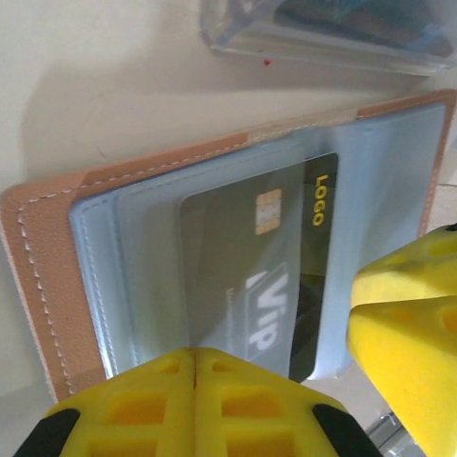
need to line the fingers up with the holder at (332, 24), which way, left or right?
Pretty sure it's right.
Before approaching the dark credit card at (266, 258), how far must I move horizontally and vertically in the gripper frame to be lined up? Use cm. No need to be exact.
Move the gripper 2 cm to the right and 2 cm up.
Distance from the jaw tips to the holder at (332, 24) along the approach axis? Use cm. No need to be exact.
I'd say 4 cm.
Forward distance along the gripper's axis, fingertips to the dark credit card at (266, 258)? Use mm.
18 mm in the pointing direction.
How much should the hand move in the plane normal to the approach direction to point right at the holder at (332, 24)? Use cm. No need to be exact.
Aligning the claw with the holder at (332, 24) in the tool frame takes 4 cm to the right and 8 cm up.
